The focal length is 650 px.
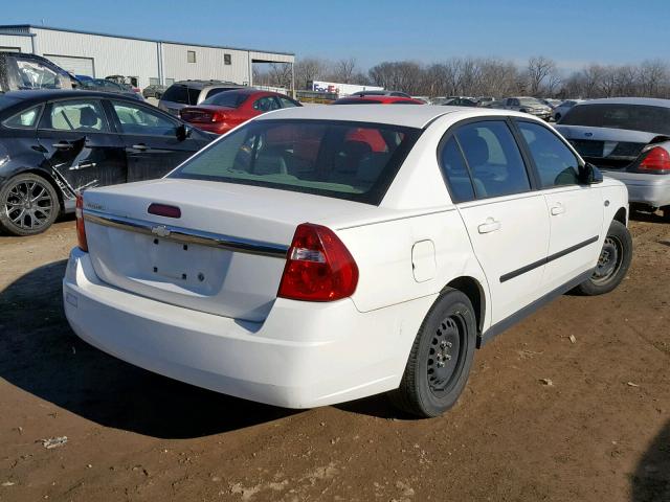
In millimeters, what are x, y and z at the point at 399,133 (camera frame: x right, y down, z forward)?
(347, -634, 3488)

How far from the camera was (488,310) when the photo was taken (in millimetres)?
3658

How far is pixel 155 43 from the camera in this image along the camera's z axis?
5378cm

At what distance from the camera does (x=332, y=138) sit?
3641 mm

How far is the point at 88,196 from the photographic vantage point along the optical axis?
3377mm

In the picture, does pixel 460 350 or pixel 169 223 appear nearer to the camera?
pixel 169 223

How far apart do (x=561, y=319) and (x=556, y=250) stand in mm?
992

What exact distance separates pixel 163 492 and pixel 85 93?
5817mm

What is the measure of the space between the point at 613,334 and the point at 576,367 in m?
0.80

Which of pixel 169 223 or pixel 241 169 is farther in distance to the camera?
pixel 241 169

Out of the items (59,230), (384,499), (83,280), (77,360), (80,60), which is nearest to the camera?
(384,499)

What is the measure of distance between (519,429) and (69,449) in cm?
225

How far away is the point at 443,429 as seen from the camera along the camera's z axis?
3361 millimetres

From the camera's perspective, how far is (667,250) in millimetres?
7309

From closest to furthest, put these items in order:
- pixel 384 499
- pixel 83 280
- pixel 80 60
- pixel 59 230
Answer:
1. pixel 384 499
2. pixel 83 280
3. pixel 59 230
4. pixel 80 60

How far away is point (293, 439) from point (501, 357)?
175 centimetres

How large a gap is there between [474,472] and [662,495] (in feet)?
2.65

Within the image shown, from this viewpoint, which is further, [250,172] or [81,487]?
[250,172]

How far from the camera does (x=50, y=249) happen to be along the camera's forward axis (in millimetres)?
6355

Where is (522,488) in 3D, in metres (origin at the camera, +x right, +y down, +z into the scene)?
(0.83, 1.06, 2.88)

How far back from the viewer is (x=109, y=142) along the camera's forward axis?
7340 mm

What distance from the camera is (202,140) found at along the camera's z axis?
27.0 feet

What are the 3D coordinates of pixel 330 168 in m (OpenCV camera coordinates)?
(-0.03, -0.44, 3.46)
